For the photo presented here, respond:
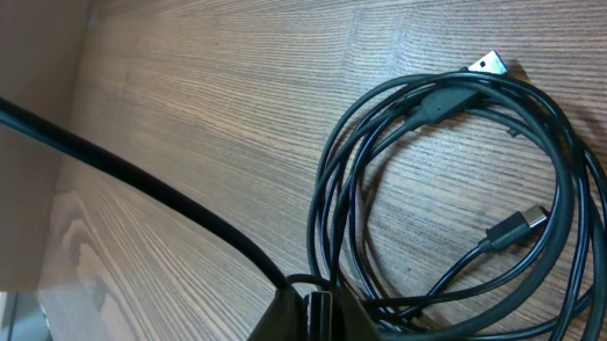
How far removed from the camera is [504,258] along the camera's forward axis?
15.2 cm

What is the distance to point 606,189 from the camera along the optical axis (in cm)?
12.4

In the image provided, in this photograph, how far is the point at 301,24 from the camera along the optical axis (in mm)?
258

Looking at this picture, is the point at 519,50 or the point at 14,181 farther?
the point at 14,181

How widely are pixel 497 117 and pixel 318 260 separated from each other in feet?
0.406

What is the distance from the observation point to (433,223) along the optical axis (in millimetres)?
175

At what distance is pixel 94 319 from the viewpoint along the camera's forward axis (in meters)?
0.490

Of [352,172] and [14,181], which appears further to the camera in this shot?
[14,181]

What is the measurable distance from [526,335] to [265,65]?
0.755 ft

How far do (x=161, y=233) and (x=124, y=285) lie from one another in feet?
0.353

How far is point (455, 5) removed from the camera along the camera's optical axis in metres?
0.178

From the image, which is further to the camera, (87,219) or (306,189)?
(87,219)

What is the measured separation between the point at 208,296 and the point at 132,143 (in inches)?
9.25

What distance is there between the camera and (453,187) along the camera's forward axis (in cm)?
17.0

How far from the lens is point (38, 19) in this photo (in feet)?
2.026

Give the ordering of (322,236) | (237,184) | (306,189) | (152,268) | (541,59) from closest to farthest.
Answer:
(541,59) → (322,236) → (306,189) → (237,184) → (152,268)

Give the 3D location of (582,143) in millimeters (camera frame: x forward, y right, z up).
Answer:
(130, 100, 10)

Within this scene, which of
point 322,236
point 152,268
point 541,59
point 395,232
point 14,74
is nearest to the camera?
point 541,59

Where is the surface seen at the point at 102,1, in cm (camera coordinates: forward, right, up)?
(61.4, -32.4, 27.3)

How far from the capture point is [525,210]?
148 millimetres

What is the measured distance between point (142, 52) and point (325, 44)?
0.312 meters

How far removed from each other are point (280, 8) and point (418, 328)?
0.753 ft

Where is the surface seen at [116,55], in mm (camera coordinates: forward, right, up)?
(533, -261, 162)
